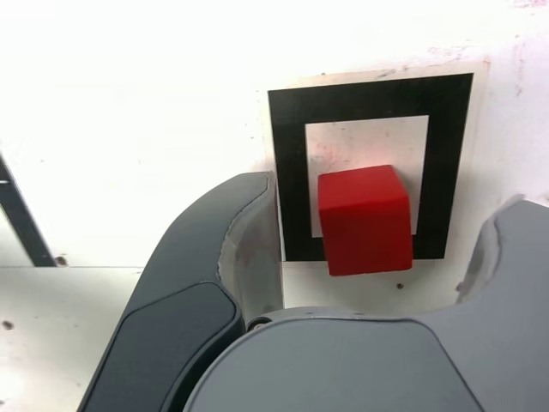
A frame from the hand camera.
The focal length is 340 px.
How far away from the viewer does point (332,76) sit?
16.3 centimeters
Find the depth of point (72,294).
25.7 centimeters
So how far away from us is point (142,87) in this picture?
17.6 centimeters
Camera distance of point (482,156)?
17.2 centimeters
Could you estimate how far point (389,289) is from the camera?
21.9 centimeters
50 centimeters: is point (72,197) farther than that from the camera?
Nope
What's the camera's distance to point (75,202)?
21.6 centimeters
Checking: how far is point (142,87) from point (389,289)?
19.2 centimeters
